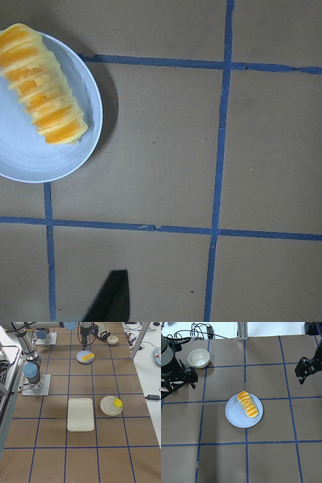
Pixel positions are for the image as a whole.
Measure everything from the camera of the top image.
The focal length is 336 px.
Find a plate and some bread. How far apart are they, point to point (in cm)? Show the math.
Plate: at (6, 149), depth: about 46.8 cm
Bread: at (39, 83), depth: about 40.2 cm
Offset across the image: about 11.1 cm
Depth offset = 46.8 - 40.2 = 6.6 cm
Total distance = sqrt(offset across the image^2 + depth offset^2) = sqrt(11.1^2 + 6.6^2) = 12.9 cm
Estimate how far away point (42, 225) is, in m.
0.503
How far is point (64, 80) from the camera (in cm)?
43.2
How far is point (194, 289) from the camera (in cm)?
52.5
